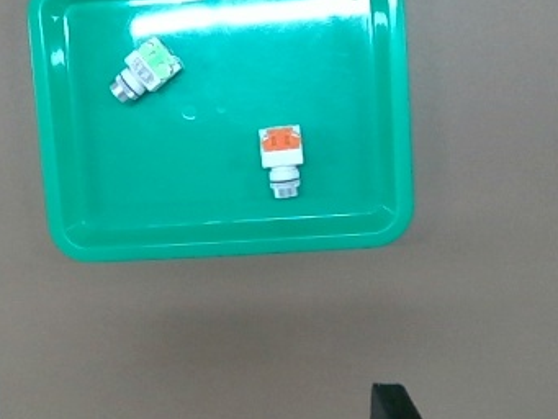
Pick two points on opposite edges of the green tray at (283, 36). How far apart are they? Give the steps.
True span ≈ 32.9 cm
Opposite edges: (39, 121), (408, 92)
Apparent span = √((408 - 39)² + (121 - 92)²) = 370 px
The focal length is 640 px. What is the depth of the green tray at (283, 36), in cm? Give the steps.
Depth = focal length × true span / apparent span = 640 × 32.9 / 370 = 56.9 cm
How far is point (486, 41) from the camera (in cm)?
56.7
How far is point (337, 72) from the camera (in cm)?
57.9
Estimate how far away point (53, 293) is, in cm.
61.9
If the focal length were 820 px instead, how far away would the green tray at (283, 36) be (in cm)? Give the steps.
Depth = focal length × true span / apparent span = 820 × 32.9 / 370 = 72.9 cm
